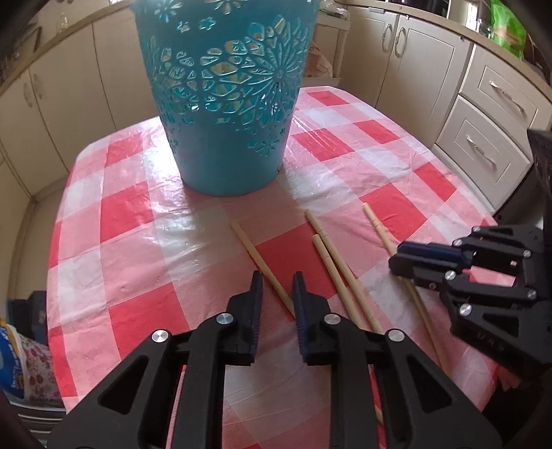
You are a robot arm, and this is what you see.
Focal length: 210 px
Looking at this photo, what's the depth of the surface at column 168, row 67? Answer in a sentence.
The distance from the camera to the surface at column 168, row 67 is 8.0 cm.
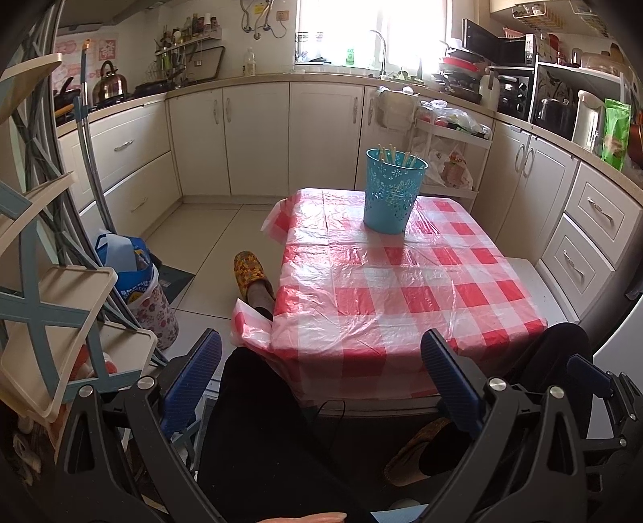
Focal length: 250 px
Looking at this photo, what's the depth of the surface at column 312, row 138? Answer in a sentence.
The distance from the camera to the surface at column 312, row 138 is 119.9 cm.
